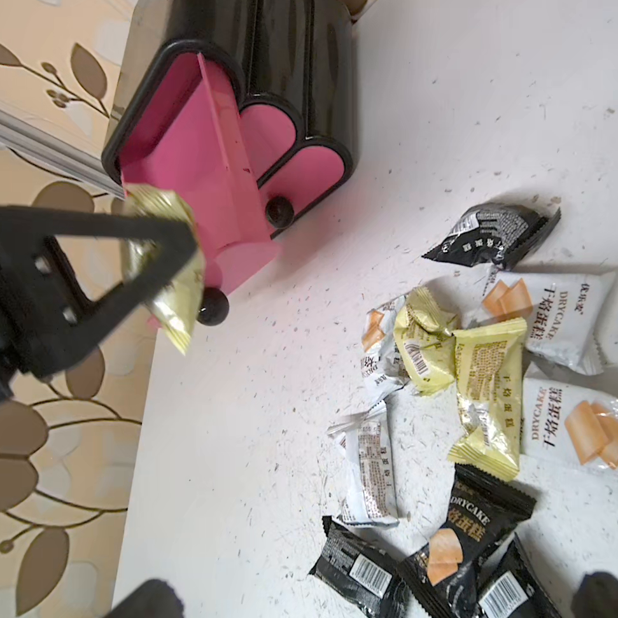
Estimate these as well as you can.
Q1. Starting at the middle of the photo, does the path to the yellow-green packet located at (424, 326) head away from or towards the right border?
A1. Towards.

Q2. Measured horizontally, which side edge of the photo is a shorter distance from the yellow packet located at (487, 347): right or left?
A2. Right.

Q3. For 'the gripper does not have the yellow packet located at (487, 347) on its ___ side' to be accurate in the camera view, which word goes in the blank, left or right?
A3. Left.

